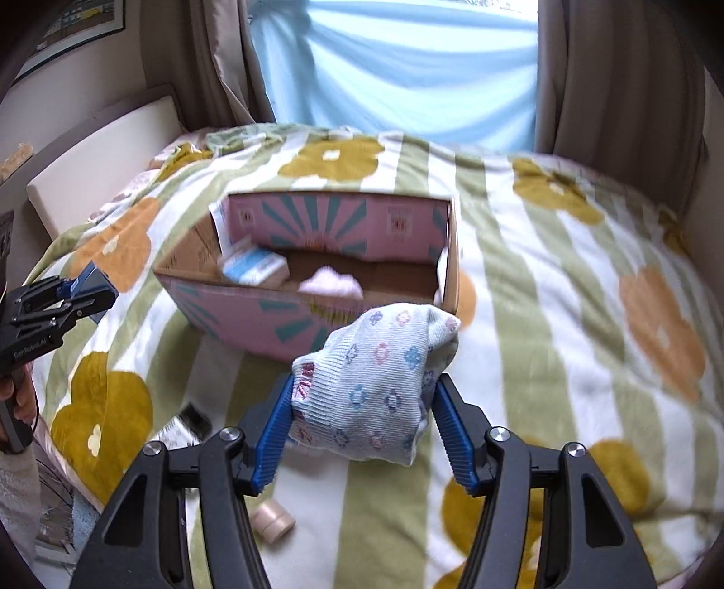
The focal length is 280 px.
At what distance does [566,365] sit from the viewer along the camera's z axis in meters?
0.229

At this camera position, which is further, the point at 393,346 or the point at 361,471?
the point at 361,471

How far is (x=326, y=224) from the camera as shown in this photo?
34.5 centimetres

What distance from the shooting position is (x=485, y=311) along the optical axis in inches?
11.68

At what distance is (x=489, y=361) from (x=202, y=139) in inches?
42.39

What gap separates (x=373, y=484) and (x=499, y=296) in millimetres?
252

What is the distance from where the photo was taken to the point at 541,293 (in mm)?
307

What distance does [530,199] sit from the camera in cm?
47.3

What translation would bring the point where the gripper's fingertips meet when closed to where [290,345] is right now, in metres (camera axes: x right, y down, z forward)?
(-0.071, -0.001, 0.135)

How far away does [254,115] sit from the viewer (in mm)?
873

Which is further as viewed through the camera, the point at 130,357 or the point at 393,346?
the point at 130,357

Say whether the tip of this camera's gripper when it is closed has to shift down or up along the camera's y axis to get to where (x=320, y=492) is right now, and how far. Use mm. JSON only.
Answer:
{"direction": "down", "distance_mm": 125}

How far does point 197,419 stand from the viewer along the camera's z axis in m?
0.232

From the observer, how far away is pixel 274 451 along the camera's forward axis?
79 mm

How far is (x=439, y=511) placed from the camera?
17.9 cm

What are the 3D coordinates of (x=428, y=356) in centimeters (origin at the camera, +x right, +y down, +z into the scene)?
(2.5, 1.8, 10.3)

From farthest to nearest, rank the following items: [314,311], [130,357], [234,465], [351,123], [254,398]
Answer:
[351,123]
[130,357]
[254,398]
[314,311]
[234,465]

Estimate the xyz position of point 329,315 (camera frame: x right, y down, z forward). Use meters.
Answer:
(-0.025, 0.004, 0.211)

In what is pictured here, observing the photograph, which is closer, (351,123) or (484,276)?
(484,276)

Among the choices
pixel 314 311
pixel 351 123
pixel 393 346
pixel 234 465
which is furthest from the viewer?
pixel 351 123

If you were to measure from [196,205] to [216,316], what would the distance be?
0.347m

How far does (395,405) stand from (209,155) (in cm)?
87.9

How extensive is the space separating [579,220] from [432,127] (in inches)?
27.90

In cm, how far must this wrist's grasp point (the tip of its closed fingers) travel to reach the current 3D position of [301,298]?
9.9

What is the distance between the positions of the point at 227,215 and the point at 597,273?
57.4cm

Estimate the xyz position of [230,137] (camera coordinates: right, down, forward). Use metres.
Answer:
(-0.439, -0.576, 0.721)

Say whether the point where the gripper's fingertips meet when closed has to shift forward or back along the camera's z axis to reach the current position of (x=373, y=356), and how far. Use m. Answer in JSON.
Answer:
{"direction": "back", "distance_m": 0.026}
